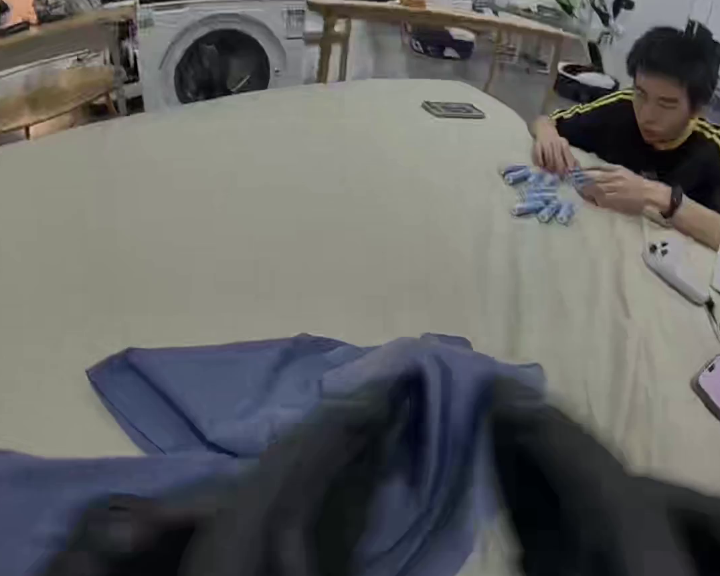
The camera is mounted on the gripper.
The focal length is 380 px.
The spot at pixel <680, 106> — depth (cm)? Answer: 49.9
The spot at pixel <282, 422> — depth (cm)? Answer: 29.5
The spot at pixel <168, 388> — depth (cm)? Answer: 30.1
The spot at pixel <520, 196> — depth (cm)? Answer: 56.5
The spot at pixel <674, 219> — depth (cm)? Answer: 51.7
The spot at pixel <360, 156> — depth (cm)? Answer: 60.7
